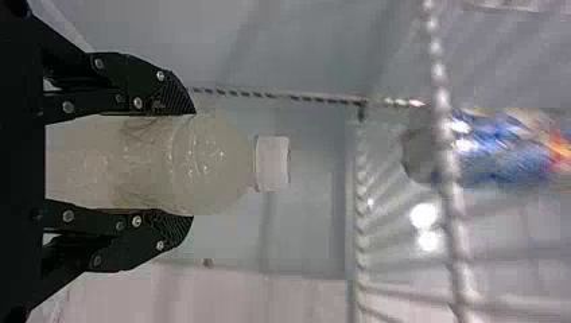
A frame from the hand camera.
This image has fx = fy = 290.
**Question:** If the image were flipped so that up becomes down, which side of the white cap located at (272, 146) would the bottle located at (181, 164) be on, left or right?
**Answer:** left

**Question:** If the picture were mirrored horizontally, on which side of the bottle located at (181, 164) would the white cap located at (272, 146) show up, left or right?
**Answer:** left

